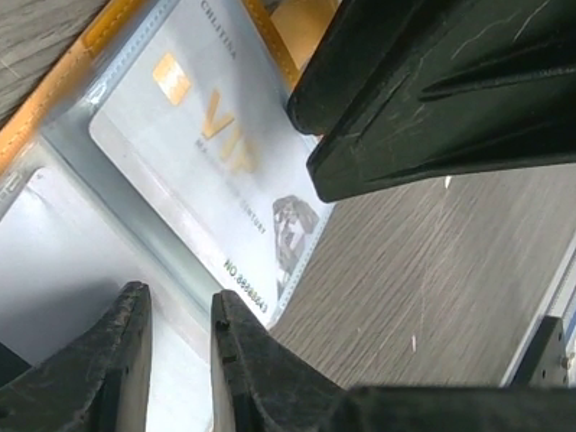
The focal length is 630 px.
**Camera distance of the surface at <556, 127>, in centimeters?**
15.7 cm.

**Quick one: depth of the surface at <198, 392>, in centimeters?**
16.6 cm.

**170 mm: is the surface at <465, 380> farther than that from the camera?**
Yes.

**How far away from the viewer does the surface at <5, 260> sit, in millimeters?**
118 mm.

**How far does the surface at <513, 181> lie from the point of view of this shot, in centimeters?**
40.4 cm.

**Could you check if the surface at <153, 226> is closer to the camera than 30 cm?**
Yes.

